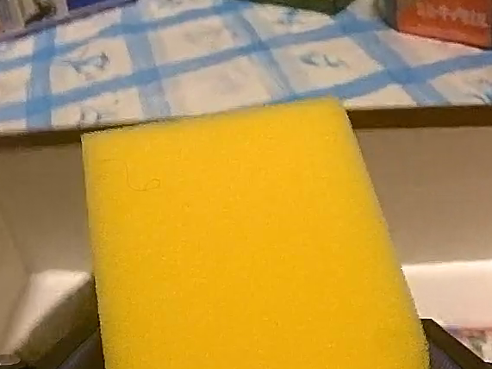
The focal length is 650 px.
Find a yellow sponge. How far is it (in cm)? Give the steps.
Position in the image: (260, 328)
Opposite edges: (103, 348), (412, 303)
Apparent size = √((412 - 103)² + (348 - 303)²) = 312 px
Physical size ≈ 6.2 cm
Distance from the camera = focal length × physical size / apparent size = 650 × 6.2 / 312 = 12.9 cm
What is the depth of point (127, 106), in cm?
58.4
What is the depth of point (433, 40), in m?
0.618
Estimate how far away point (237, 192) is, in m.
0.139
